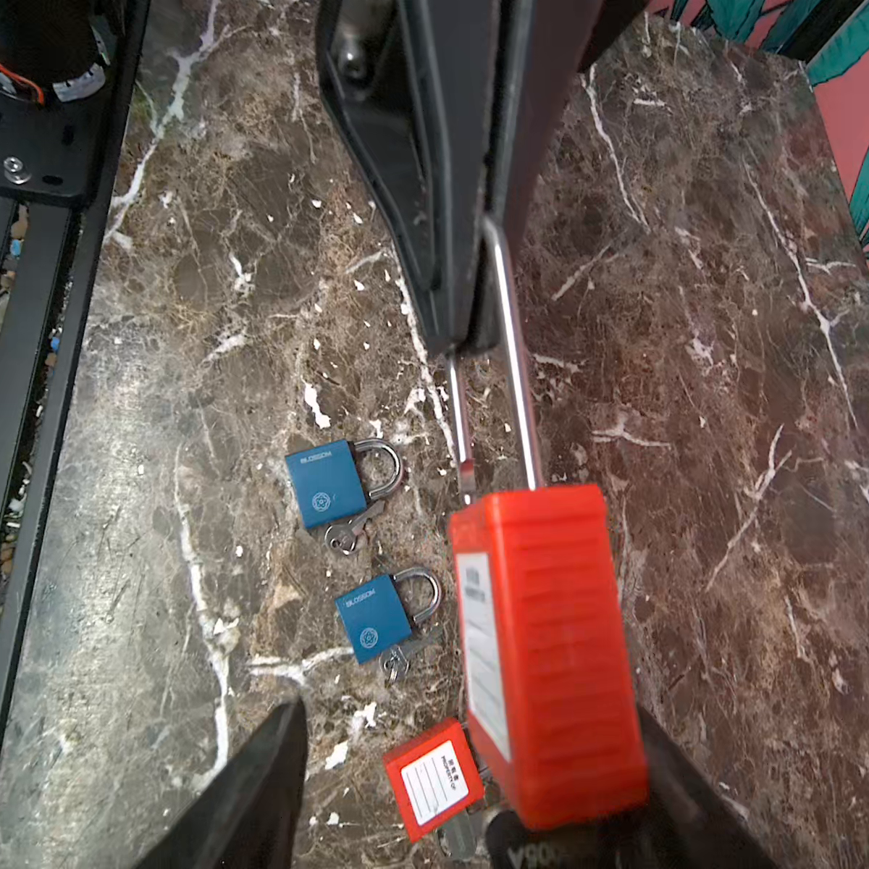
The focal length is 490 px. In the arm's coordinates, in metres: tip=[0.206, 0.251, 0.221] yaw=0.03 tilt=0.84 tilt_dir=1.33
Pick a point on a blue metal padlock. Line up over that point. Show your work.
Blue metal padlock: pixel (325, 478)
Where the gripper would land: (447, 727)
Error right in the picture ≈ -0.018 m
Error up in the picture ≈ 0.098 m
Picture right, in the arm's axes = (cos(yaw), sin(yaw)) = (cos(0.03), sin(0.03)) = (1.000, 0.030)
Picture up, in the arm's axes = (-sin(yaw), cos(yaw)) = (-0.030, 1.000)
Move = error right × picture right + error up × picture up = -0.018 × (1.000, 0.030) + 0.098 × (-0.030, 1.000) = (-0.021, 0.097) m
New position = tip + move = (0.206, 0.251) + (-0.021, 0.097) = (0.185, 0.348) m
Distance to move = √((-0.021)² + 0.097²) = 0.099 m
Lined up before the move (within 0.02 m)? 0.099 ≥ 0.02, so no
